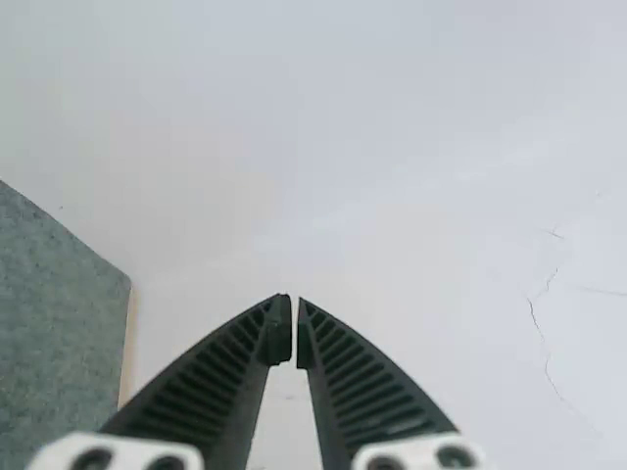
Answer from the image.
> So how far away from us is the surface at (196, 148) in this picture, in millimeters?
528 millimeters.
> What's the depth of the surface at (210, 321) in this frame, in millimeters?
620 millimeters.
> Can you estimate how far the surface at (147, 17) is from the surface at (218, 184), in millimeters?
212 millimeters.
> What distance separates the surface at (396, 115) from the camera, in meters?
0.546 meters.
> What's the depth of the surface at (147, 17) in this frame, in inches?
16.5 inches.
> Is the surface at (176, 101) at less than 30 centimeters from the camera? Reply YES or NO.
NO.
